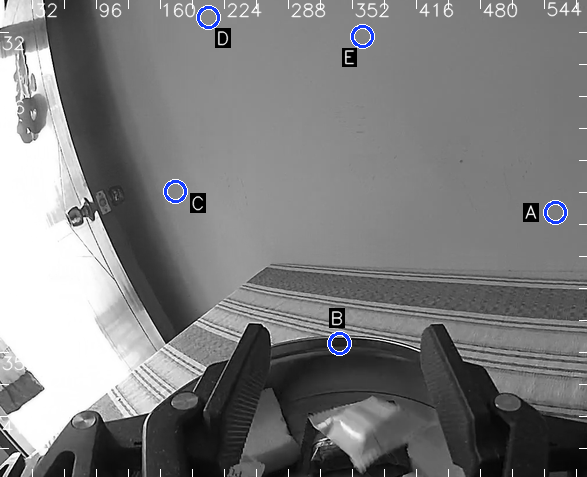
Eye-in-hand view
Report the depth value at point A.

roughly 29.4 centimeters

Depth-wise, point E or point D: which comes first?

point E

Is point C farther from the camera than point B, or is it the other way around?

point C

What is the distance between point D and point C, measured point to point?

roughly 36.9 centimeters

